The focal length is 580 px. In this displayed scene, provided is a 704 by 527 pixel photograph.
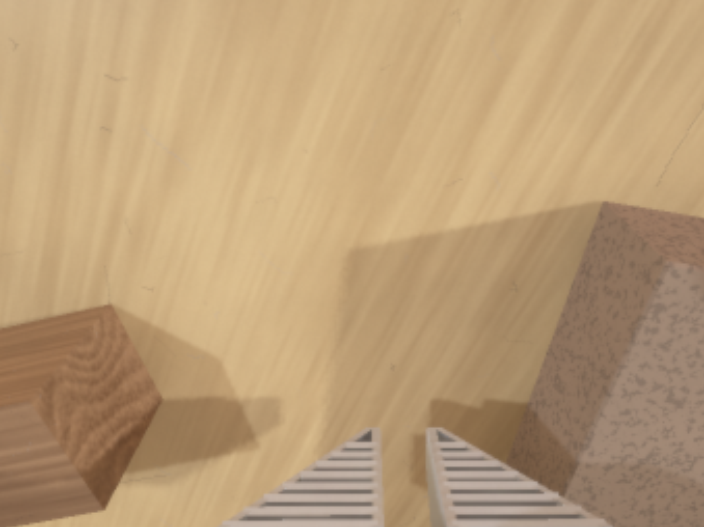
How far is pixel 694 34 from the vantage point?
0.143 meters

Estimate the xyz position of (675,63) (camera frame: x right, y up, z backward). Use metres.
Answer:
(0.082, 0.050, -0.146)

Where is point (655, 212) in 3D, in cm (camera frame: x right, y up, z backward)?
(8.4, 1.4, -15.8)

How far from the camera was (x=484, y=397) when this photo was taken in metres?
0.191

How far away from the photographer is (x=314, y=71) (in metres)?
0.151

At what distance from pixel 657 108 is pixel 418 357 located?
0.098 metres

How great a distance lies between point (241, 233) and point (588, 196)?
0.099 metres

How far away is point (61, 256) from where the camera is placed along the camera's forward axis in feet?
0.577

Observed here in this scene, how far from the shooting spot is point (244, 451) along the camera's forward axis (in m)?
0.205

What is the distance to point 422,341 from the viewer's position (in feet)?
0.600

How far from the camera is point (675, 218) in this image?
6.11 inches

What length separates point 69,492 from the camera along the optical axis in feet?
0.493
